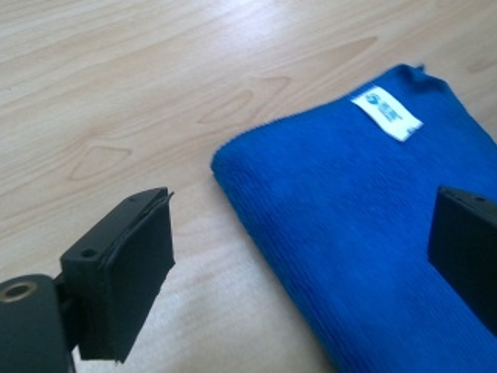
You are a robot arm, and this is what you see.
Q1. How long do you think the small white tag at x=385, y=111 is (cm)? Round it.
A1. Approximately 3 cm.

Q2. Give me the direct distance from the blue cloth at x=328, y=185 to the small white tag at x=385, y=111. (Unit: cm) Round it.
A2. My estimate is 6 cm.

